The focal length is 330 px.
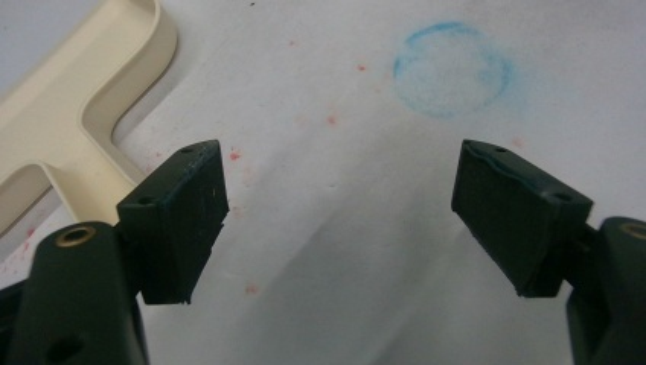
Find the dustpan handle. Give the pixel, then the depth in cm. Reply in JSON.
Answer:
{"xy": [67, 128], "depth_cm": 18.6}

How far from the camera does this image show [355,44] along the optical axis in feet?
0.51

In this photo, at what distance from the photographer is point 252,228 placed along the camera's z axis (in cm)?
13.2

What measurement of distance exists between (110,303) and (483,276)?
0.10m

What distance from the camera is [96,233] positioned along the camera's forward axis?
71mm

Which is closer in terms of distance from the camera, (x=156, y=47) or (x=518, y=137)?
(x=518, y=137)

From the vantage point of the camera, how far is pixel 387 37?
0.15 m

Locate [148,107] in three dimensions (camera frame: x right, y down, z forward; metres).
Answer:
(-0.093, -0.040, 0.176)

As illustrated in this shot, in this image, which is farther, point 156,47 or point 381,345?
point 156,47

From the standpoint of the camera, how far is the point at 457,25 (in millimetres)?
145

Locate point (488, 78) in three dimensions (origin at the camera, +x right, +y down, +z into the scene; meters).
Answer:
(0.066, -0.042, 0.131)

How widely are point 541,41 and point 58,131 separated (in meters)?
0.25

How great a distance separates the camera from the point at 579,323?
0.07 m

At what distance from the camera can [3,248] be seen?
162 millimetres

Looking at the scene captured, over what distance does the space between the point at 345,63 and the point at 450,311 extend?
0.368 feet

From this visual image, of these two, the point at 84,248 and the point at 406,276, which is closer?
the point at 84,248

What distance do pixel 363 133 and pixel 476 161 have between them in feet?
0.18

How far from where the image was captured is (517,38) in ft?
0.44
